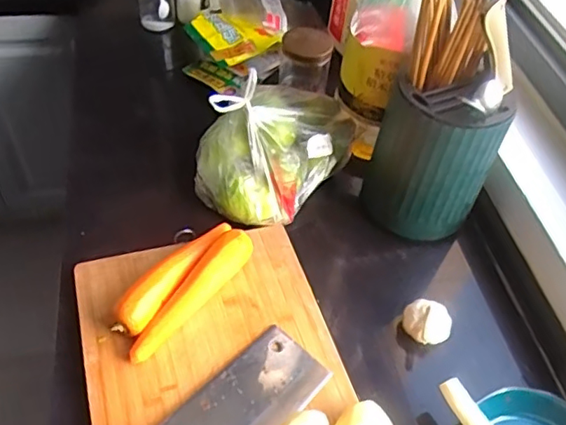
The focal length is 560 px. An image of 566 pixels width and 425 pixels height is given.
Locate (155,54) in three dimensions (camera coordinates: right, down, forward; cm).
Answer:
(-23.3, -28.9, 102.6)

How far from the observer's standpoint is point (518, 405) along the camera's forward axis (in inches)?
23.65

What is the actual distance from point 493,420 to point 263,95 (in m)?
0.484

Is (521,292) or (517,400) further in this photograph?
(521,292)

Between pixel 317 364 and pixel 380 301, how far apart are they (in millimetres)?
148

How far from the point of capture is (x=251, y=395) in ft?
1.926

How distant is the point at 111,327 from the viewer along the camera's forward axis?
0.610m

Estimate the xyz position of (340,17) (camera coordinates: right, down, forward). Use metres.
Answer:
(0.106, -0.356, 1.027)

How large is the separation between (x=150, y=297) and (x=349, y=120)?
1.297 ft

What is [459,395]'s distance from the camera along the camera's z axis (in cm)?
58.5

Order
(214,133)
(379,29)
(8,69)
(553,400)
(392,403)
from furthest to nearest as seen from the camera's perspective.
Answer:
(8,69), (379,29), (214,133), (392,403), (553,400)

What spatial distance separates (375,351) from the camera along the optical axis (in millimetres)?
694

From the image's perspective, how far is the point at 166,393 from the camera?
58.4cm

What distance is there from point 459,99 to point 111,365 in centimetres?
49.5

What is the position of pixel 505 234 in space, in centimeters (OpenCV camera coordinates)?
(30.0, 3.0, 75.6)

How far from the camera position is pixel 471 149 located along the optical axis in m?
0.652

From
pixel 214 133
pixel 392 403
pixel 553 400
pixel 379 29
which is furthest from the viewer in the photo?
pixel 379 29

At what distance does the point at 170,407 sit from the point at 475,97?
1.579 ft

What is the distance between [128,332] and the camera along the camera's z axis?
0.597 meters

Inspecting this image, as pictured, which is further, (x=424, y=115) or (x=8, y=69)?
(x=8, y=69)

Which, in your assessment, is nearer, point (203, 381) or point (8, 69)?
point (203, 381)

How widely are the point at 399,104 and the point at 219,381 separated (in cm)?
38.1

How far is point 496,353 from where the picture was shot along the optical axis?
2.306 ft
